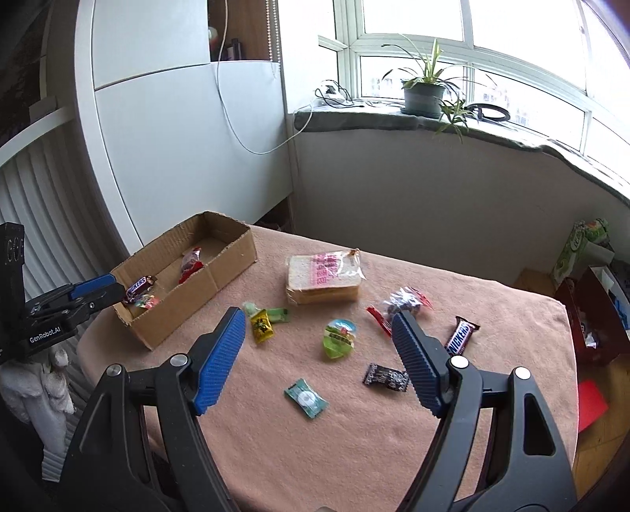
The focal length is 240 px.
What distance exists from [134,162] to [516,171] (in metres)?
0.99

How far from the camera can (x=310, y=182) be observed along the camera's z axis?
2.940ft

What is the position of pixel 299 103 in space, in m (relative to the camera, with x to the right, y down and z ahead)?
(-0.065, -0.562, 0.816)

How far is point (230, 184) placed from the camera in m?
0.65

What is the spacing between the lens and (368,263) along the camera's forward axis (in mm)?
400

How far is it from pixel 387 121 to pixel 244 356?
0.71 metres

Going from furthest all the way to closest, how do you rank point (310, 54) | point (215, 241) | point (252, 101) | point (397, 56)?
point (397, 56) > point (310, 54) > point (252, 101) > point (215, 241)

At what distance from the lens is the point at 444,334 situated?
27.8 cm

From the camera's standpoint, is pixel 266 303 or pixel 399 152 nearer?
pixel 266 303

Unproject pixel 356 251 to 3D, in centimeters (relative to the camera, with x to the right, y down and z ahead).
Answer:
(6.1, 0.3, 37.4)

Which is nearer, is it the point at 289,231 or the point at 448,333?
the point at 448,333

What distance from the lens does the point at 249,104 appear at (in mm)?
610

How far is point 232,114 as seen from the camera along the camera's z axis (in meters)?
0.57

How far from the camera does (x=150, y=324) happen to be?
25.8 cm

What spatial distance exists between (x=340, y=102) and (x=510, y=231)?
0.87 metres

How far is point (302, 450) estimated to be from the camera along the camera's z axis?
180 millimetres

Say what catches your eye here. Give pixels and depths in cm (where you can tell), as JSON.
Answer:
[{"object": "white cabinet", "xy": [177, 138], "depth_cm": 44.2}, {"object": "green carton", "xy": [579, 252]}, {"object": "dark wrapper", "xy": [386, 376], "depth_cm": 23.5}, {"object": "yellow candy", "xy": [262, 325], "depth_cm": 30.1}, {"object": "cardboard box", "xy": [232, 252], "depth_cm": 36.3}, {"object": "green jelly cup", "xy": [339, 339], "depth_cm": 27.5}]

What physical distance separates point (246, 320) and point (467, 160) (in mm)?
713
